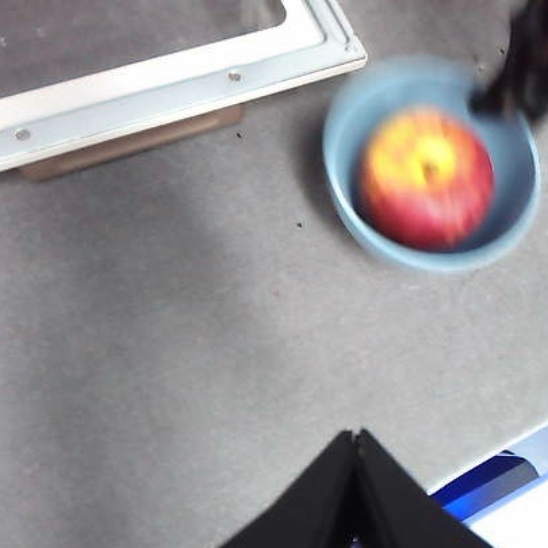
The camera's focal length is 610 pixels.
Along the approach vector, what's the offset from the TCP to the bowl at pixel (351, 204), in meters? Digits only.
0.277
